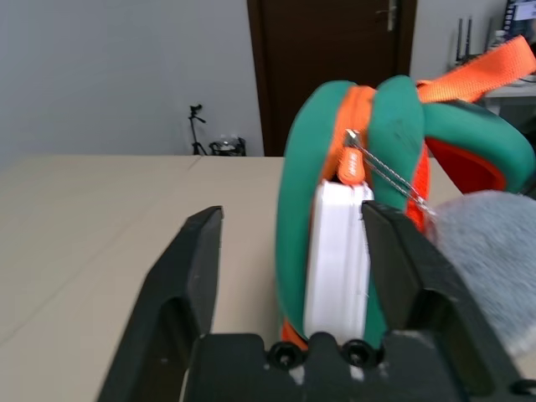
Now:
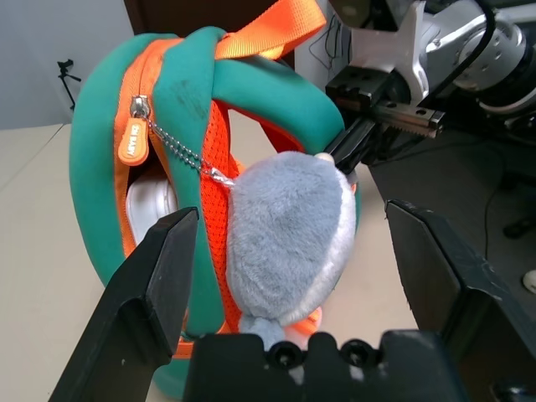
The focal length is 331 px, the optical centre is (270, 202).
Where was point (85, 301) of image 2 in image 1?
[223, 308]
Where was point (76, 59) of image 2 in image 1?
[204, 104]
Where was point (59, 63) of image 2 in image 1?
[191, 106]
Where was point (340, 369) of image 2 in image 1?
on the gripper
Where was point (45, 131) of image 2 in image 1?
[188, 159]
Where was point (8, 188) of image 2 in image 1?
[160, 201]
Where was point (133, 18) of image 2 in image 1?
[258, 72]
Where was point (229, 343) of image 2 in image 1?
on the gripper
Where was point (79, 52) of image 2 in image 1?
[209, 98]
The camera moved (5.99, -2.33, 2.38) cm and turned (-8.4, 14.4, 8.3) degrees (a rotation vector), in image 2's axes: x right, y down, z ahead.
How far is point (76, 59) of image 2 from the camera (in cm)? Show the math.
In image 1: (204, 104)
Lens distortion: small
With the camera's turn undone = (204, 104) rotated by (8.4, -14.4, -8.3) degrees = (84, 55)
Parallax in x = 84 − 76 = 8 px, too small to triangulate
Depth ≈ 208.7 cm
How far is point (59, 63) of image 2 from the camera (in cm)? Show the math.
In image 1: (191, 106)
Lens distortion: small
With the camera's turn undone = (191, 106) rotated by (8.4, -14.4, -8.3) degrees = (68, 58)
Parallax in x = 68 − 59 = 9 px, too small to triangulate
Depth ≈ 207.4 cm
